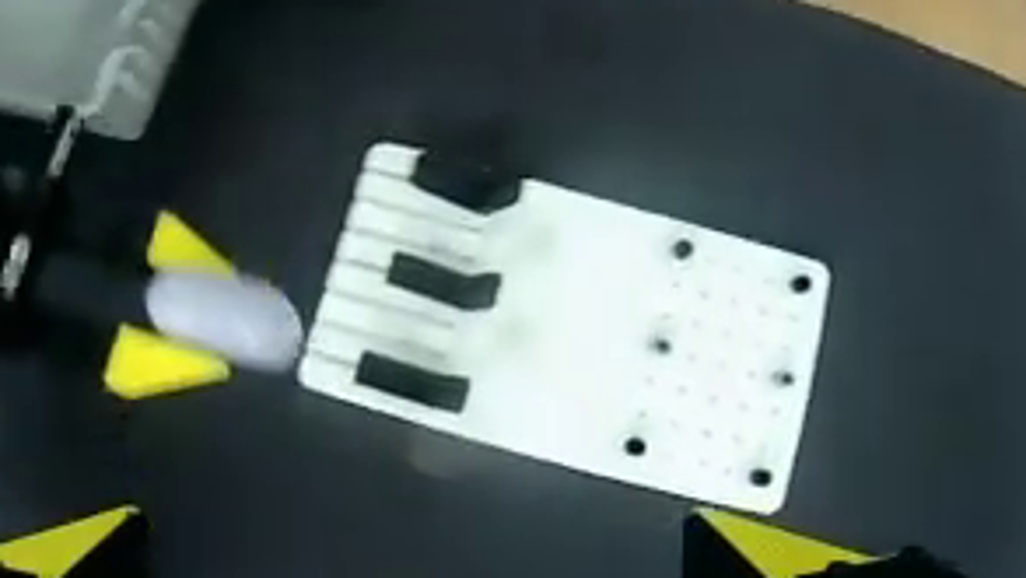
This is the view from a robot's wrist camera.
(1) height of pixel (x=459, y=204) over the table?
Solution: Its height is 0.021 meters.
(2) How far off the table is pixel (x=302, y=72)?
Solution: It's 0.000 meters up.
